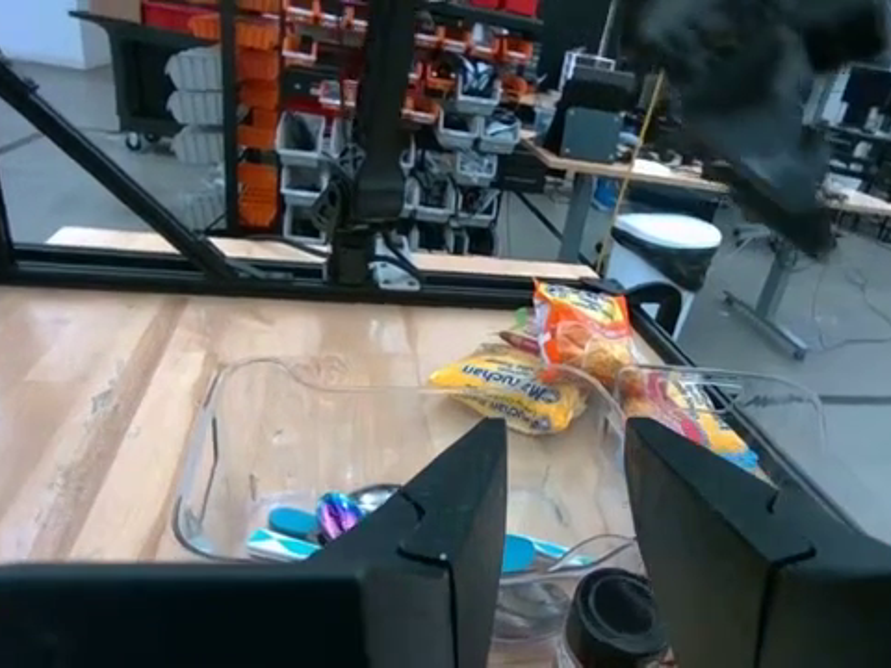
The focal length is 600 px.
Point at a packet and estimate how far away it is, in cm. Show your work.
Pixel: (537, 405)
Edges: (464, 358), (571, 422)
Size in pixels = sqrt((571 - 464)**2 + (422 - 358)**2) = 125 px
Physical size ~ 11.5 cm
Depth = focal length * physical size / size in pixels = 600 * 11.5 / 125 = 55.2 cm
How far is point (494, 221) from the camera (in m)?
2.312
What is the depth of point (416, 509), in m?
0.069
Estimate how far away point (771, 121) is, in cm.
28.1
